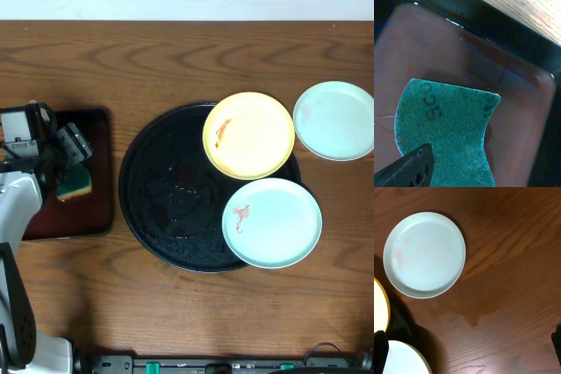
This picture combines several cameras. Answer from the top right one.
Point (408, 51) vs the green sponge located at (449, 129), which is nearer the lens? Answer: the green sponge located at (449, 129)
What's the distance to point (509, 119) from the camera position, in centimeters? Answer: 16.4 centimeters
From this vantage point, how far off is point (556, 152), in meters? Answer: 0.145 meters
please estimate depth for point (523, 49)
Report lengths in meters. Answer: 0.159 meters
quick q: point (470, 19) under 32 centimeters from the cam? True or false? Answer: true
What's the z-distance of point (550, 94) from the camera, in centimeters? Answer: 17.3 centimeters
